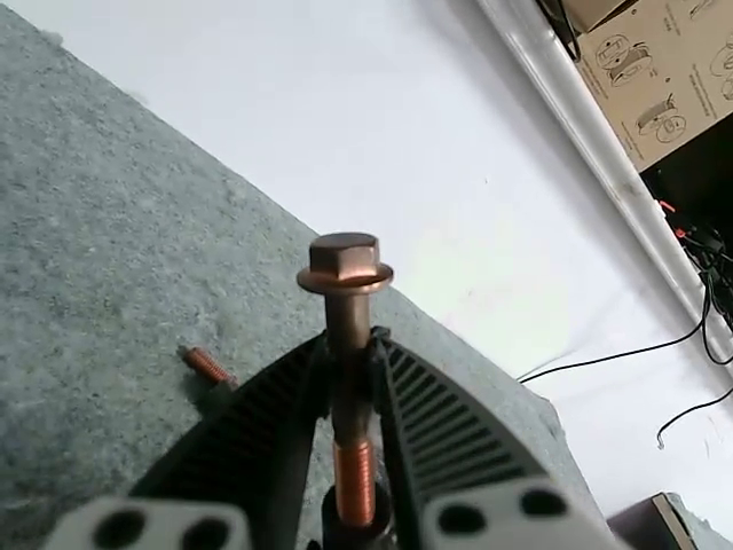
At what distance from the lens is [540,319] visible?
0.667 meters

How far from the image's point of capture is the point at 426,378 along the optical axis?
0.367 feet

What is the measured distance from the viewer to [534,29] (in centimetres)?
39.8

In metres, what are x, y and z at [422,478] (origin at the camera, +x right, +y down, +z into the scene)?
(0.009, 0.033, 0.084)

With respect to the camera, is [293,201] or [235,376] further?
[293,201]

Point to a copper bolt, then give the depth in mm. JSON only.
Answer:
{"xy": [346, 299], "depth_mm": 118}

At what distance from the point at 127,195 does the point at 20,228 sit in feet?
0.270

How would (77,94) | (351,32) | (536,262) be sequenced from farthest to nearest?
(536,262)
(351,32)
(77,94)

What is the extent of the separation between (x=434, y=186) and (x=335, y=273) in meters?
0.401

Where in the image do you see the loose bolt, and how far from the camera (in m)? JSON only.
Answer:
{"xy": [210, 364], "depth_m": 0.271}

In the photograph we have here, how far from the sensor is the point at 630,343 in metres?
0.738

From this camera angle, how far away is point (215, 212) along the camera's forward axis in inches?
15.06

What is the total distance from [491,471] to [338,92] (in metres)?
0.387

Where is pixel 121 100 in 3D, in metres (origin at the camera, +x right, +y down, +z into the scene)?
(-0.179, -0.129, 0.380)

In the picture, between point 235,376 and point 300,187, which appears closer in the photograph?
point 235,376

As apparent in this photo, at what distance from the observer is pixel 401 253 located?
0.550 m

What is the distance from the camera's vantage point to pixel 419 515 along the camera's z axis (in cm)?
7.5

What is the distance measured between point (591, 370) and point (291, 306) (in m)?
0.552

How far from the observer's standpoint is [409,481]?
0.271ft
